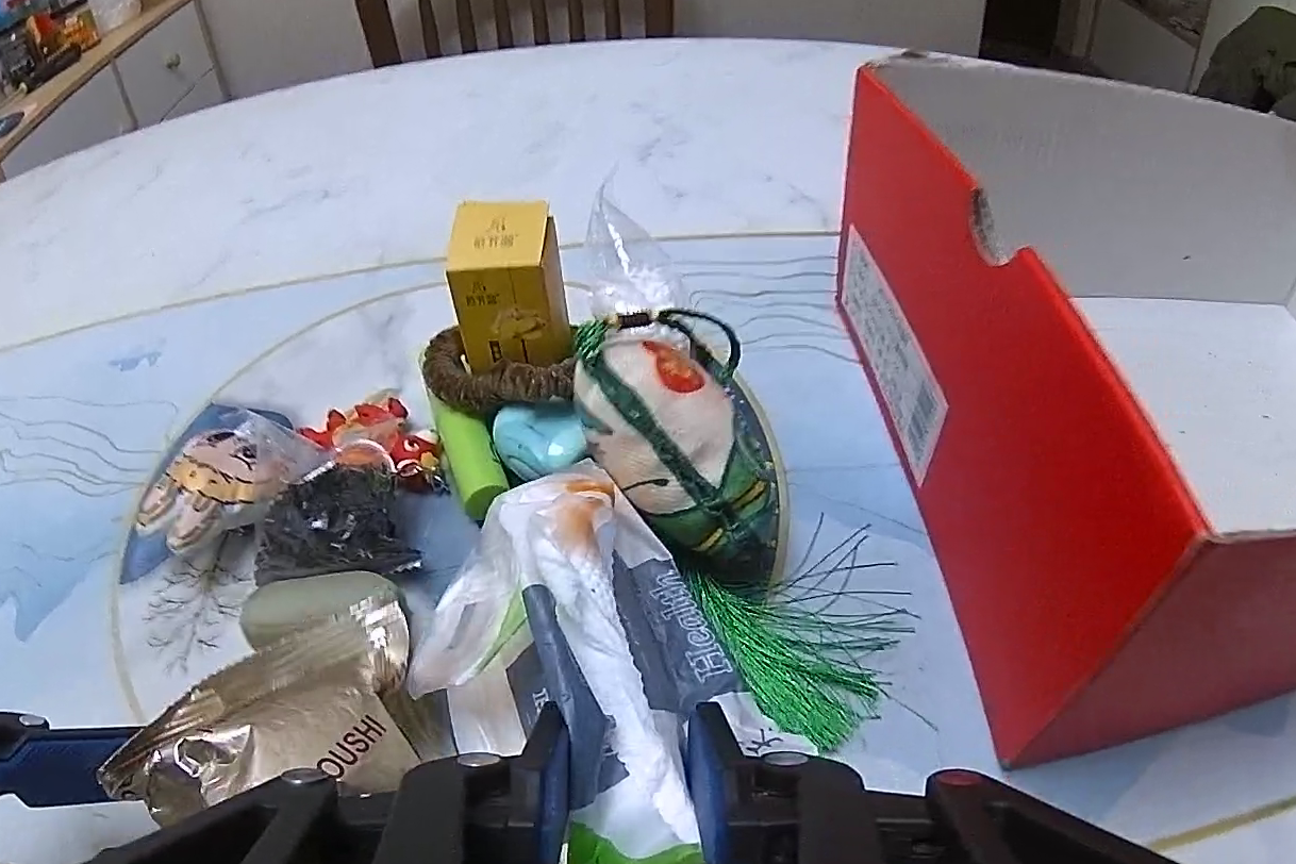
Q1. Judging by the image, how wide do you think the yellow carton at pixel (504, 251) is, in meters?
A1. 0.035 m

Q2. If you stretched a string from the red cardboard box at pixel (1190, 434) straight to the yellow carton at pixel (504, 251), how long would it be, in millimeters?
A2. 274 mm

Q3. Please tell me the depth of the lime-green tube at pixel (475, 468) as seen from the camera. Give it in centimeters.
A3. 25.4 cm

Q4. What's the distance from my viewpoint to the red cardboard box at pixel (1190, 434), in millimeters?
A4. 266 mm

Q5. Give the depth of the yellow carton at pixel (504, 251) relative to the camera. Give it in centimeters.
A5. 23.2 cm

